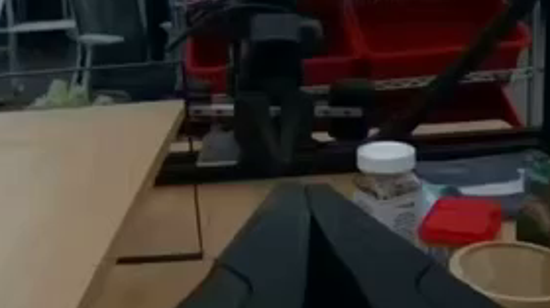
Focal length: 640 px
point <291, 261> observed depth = 0.08 meters
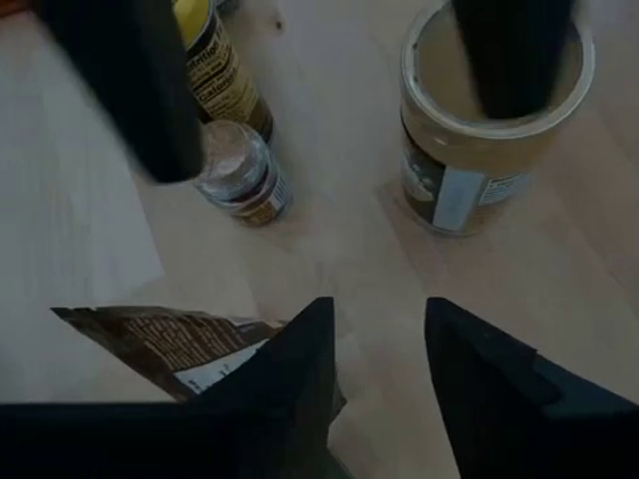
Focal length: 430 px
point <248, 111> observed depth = 0.23 meters
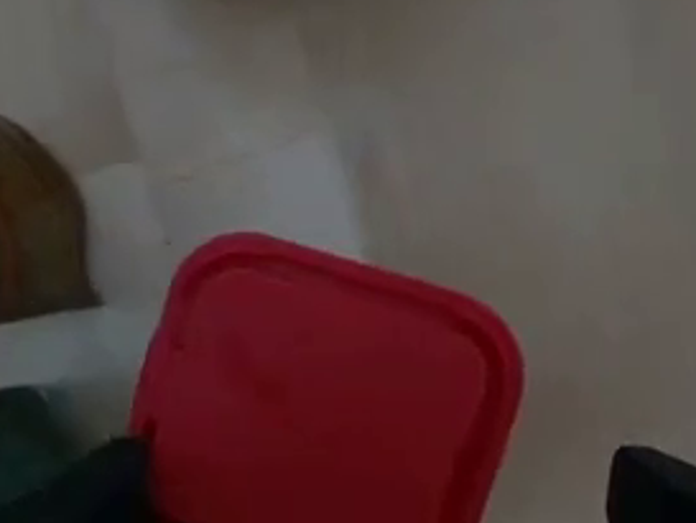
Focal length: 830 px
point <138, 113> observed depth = 0.19 meters
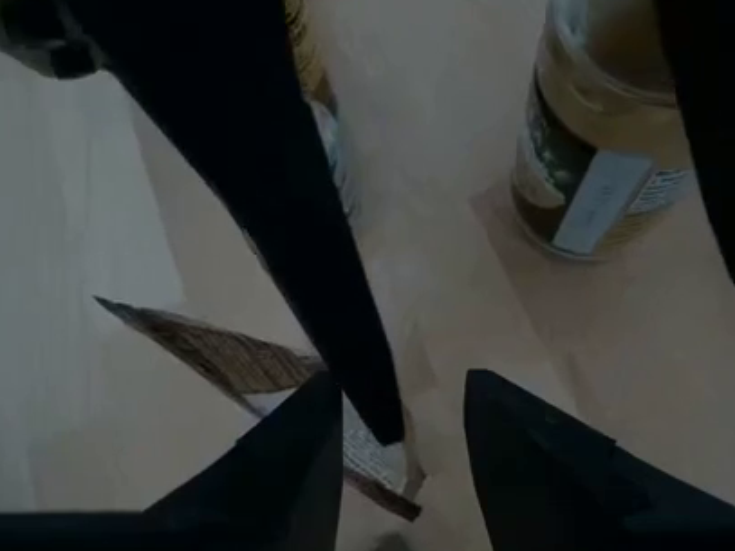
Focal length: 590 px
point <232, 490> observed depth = 0.06 meters
